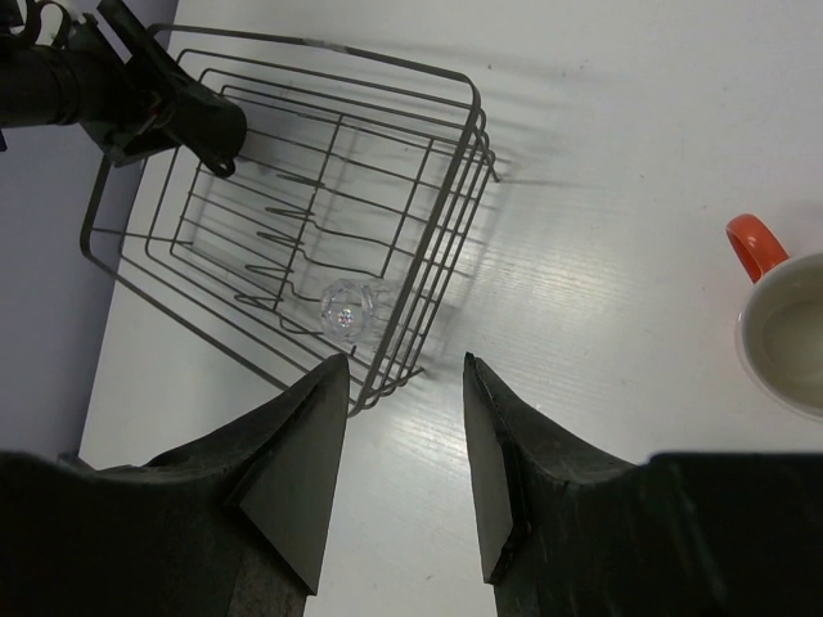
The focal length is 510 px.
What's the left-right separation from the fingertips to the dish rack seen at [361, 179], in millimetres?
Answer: For the dish rack seen at [361, 179]: 56 mm left.
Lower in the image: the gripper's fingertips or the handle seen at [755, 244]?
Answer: The gripper's fingertips are lower in the image.
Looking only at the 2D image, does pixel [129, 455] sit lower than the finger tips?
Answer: Yes.
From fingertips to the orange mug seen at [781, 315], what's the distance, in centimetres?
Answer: 29.0 cm away.
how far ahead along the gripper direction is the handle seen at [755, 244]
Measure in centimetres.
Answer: It's 11.0 cm.
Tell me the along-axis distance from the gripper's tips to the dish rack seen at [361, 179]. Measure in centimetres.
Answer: 33.3 cm more.
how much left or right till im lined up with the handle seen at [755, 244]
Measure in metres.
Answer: My estimate is 0.177 m right.
